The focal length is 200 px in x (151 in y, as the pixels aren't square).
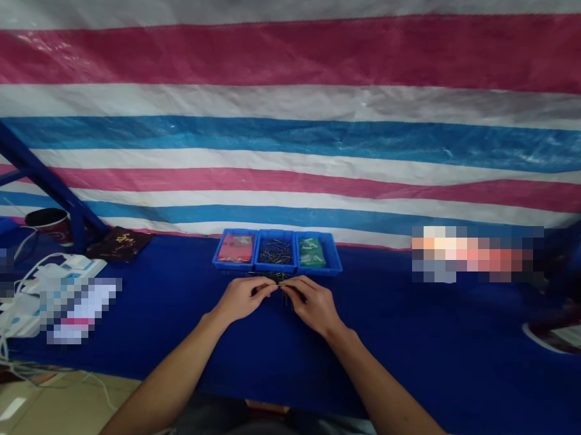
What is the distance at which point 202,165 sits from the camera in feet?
1.368

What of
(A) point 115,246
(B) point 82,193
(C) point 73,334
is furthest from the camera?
(A) point 115,246

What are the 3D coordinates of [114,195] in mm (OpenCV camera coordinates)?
(-436, -75, 419)

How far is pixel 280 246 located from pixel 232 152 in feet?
1.093

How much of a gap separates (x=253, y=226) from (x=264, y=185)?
0.155 meters

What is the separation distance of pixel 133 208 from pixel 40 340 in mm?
385

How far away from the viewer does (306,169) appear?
0.435 m

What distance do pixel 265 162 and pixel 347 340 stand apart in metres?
0.454

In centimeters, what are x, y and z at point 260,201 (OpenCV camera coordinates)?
(-7.9, -5.4, 51.1)

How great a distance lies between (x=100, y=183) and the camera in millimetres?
396

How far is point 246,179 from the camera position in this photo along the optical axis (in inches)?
18.15

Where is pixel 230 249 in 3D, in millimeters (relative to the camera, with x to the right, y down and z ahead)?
(-150, 104, 473)

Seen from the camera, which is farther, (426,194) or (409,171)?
(426,194)

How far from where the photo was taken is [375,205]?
1.759ft

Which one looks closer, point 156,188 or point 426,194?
point 156,188

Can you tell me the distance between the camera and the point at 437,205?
1.738ft

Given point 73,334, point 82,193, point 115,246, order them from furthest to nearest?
point 115,246, point 82,193, point 73,334

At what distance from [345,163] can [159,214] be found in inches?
18.59

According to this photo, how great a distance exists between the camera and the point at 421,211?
53.9 cm

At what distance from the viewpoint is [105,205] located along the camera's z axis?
45.3 centimetres

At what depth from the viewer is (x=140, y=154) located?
370mm

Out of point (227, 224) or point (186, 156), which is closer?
point (186, 156)

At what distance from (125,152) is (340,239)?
59.0 centimetres
